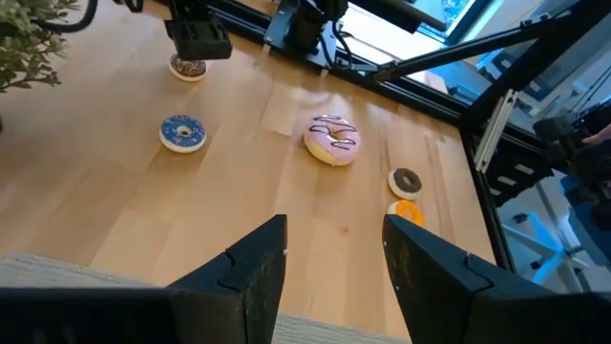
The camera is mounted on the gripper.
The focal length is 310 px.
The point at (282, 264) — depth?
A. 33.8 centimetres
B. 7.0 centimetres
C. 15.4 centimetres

B. 7.0 centimetres

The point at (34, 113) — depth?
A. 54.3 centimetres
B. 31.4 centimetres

B. 31.4 centimetres

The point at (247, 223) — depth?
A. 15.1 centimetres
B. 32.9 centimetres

B. 32.9 centimetres

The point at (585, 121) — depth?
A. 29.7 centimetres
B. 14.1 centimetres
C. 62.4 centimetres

C. 62.4 centimetres

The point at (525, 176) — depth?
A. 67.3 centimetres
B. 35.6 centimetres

A. 67.3 centimetres

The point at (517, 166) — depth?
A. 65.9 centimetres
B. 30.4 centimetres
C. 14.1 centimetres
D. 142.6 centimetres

A. 65.9 centimetres

